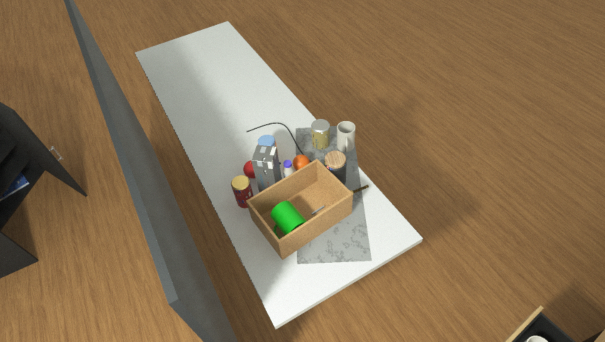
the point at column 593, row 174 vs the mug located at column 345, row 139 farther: The point at column 593, row 174.
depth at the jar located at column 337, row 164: 4 ft.
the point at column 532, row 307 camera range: 6 ft.
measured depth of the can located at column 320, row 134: 5 ft.
